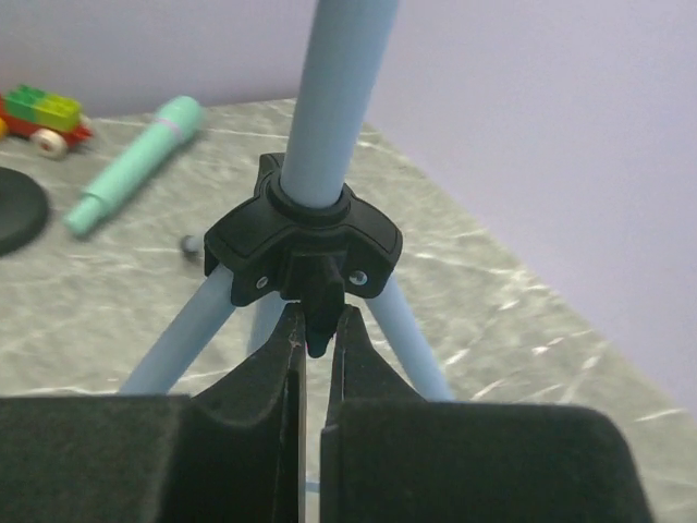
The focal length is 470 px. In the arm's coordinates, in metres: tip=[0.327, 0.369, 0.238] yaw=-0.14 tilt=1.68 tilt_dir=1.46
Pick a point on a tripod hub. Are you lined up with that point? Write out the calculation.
Tripod hub: pixel (302, 234)
Where the gripper would land if lowered vertically: (326, 318)
Offset right in the image ≈ -0.013 m
Offset up in the image ≈ 0.009 m
Image right, in the arm's axes = (cos(yaw), sin(yaw)) = (cos(-0.14), sin(-0.14)) = (0.990, -0.140)
Image up, in the arm's axes = (-sin(yaw), cos(yaw)) = (0.140, 0.990)
Move = offset right · image right + offset up · image up = -0.013 · (0.990, -0.140) + 0.009 · (0.140, 0.990) = (-0.012, 0.011) m
New position = tip + move = (0.327, 0.369) + (-0.012, 0.011) = (0.315, 0.380) m
Distance to move = √((-0.012)² + 0.011²) = 0.016 m
Lined up (within 0.02 m)? 0.016 < 0.02, so yes
